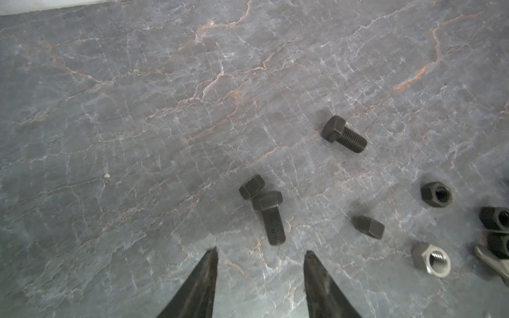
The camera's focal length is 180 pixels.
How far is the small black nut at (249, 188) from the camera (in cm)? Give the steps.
True span ~ 2.3 cm
Opposite edges: (241, 195), (262, 179)
Span in the image = sqrt((262 - 241)**2 + (195 - 179)**2) = 26 px
Depth = focal length * true span / span in the image = 180 * 2.3 / 26 = 15.9 cm
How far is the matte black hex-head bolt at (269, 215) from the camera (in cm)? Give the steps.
True span ~ 4.2 cm
Opposite edges: (266, 193), (275, 245)
Span in the image = sqrt((275 - 266)**2 + (245 - 193)**2) = 53 px
Depth = focal length * true span / span in the image = 180 * 4.2 / 53 = 14.3 cm
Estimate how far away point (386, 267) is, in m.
0.163
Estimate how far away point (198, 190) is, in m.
0.168
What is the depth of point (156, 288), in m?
0.148
